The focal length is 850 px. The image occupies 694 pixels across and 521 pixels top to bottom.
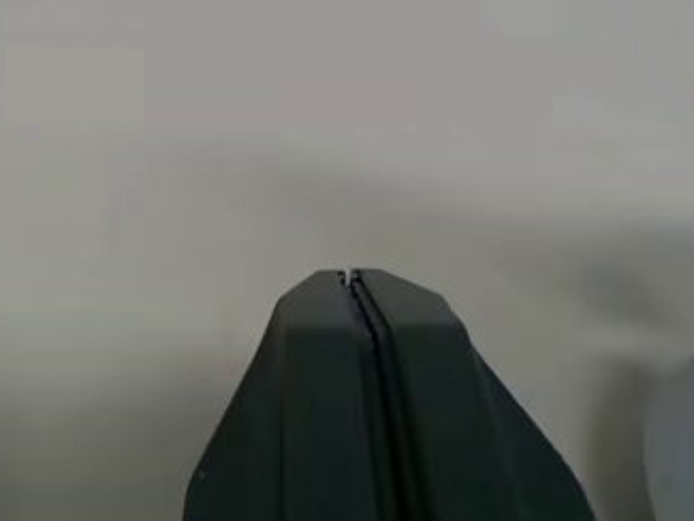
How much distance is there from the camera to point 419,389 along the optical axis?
6.9 centimetres

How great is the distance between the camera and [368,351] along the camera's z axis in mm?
74

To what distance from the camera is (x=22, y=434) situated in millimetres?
132

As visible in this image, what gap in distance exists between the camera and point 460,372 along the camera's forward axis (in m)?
0.072

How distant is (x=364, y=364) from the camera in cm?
7.2

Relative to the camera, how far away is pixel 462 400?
0.069 meters

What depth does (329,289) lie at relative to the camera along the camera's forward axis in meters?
0.087

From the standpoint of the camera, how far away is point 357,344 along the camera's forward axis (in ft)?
0.243

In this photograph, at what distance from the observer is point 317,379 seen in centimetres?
7.0
